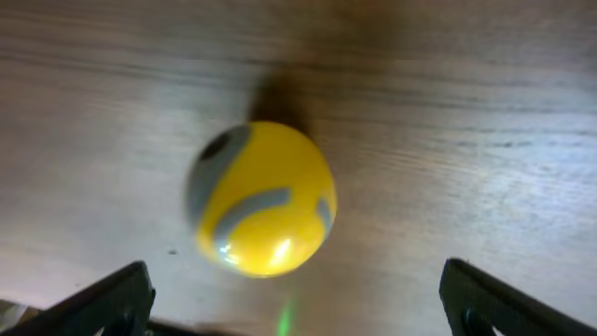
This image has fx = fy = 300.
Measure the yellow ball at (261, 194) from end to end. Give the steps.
Actual size ~ 5.4 cm
Opposite edges: (247, 124), (277, 274)
Size in pixels = sqrt((277 - 247)**2 + (274 - 124)**2) = 153 px
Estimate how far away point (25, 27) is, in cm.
13.3
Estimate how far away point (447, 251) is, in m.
0.168
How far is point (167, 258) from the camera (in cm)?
24.1
